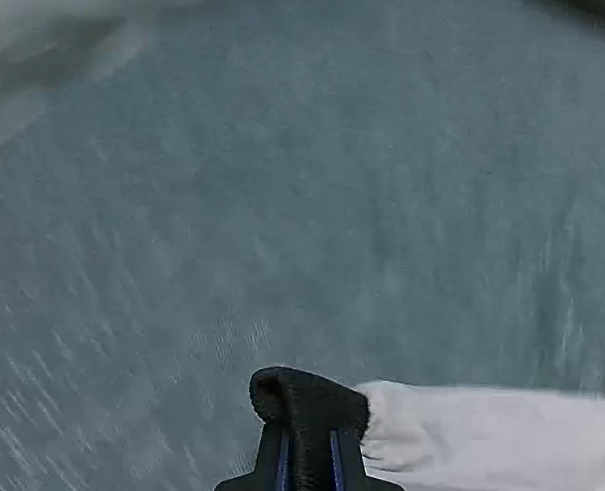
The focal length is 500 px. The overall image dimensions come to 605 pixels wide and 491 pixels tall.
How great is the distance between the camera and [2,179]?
271mm

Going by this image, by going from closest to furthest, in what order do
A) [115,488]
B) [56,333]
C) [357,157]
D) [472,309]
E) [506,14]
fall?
[115,488]
[56,333]
[472,309]
[357,157]
[506,14]

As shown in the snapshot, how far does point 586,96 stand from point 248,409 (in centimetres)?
43.1

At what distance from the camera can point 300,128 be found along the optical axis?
0.319m

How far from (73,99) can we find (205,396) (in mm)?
262

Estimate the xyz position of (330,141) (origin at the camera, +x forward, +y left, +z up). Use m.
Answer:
(0.312, -0.018, 0.066)

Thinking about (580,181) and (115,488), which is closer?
(115,488)

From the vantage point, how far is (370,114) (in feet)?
1.114

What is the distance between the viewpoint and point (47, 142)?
0.977 feet

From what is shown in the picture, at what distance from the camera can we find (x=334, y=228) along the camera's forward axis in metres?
0.257

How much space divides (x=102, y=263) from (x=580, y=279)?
0.252 meters

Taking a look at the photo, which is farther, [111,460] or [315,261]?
[315,261]

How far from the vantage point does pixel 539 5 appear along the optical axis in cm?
59.5

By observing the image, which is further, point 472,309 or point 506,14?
point 506,14

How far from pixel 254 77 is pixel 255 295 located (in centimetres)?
20.6

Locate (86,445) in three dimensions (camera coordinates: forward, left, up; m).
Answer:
(0.166, 0.083, -0.074)

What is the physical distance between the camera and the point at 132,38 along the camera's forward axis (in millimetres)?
409

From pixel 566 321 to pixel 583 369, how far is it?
0.029 metres

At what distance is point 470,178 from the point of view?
0.987 feet

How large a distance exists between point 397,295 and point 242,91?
199 millimetres

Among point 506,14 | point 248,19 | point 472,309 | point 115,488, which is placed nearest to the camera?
point 115,488

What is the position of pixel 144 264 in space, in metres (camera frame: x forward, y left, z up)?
(0.230, 0.075, -0.008)

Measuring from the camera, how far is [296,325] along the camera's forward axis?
213mm
